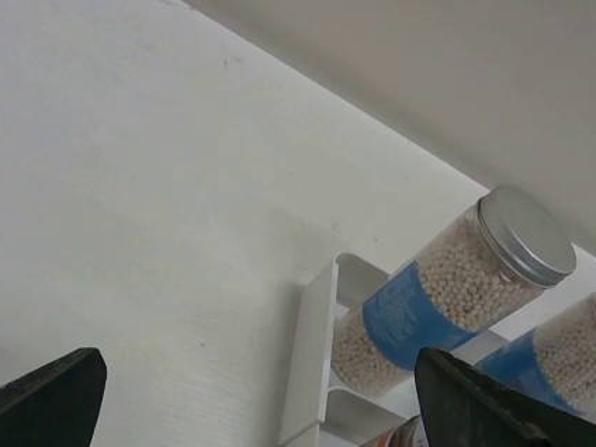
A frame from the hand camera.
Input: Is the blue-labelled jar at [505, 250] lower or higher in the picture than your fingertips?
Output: higher
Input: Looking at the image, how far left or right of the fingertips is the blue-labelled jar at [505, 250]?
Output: right: 4.5in
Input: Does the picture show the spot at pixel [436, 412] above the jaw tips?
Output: no
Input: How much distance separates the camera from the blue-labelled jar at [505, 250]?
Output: roughly 10.3in
